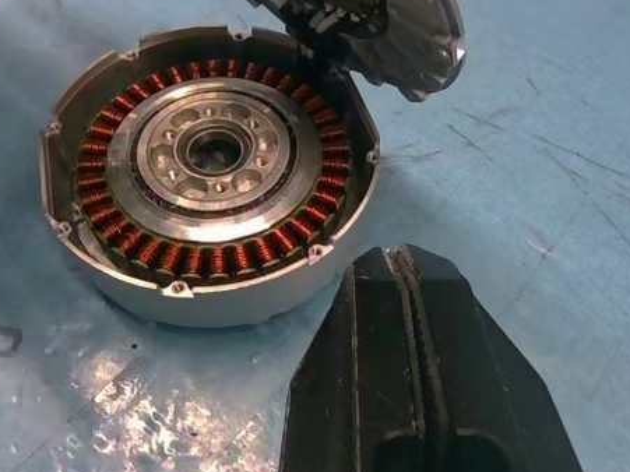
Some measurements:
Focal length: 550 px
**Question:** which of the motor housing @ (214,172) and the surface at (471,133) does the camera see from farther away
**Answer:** The surface at (471,133)

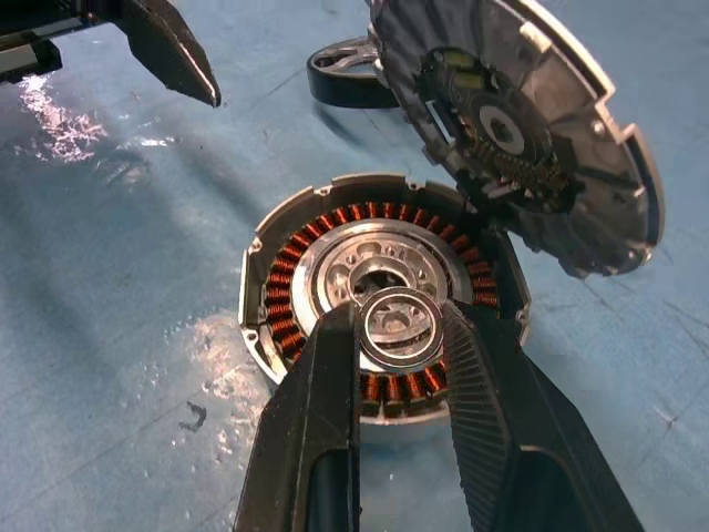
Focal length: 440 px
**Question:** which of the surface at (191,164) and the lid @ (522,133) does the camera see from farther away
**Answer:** The surface at (191,164)

